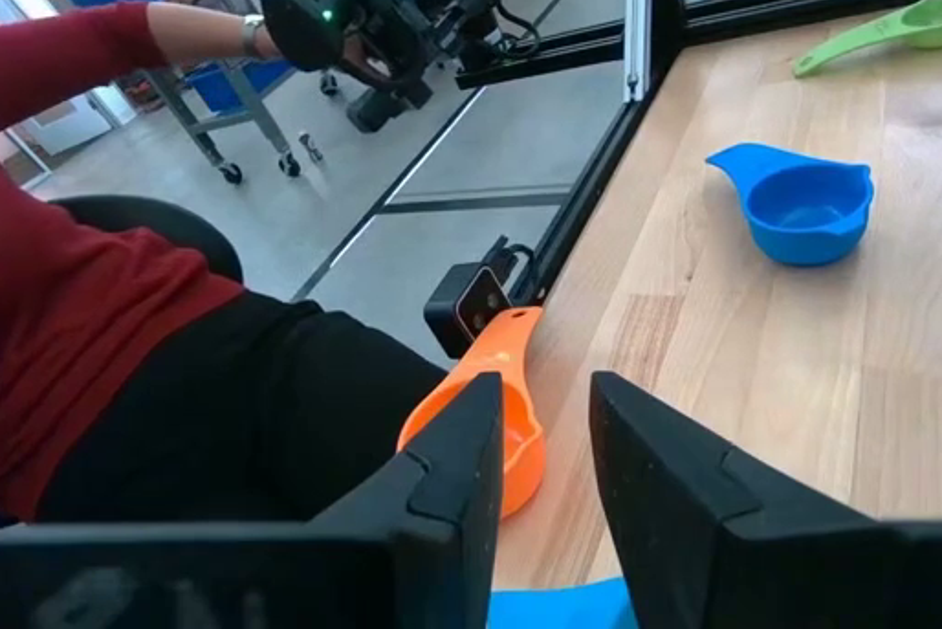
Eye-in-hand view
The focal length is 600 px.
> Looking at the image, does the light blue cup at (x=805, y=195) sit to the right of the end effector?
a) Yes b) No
a) Yes
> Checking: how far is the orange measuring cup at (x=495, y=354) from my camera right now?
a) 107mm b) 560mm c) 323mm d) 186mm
c) 323mm
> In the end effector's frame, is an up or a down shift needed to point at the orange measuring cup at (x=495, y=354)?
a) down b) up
a) down
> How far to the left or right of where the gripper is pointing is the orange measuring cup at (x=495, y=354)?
11mm left.
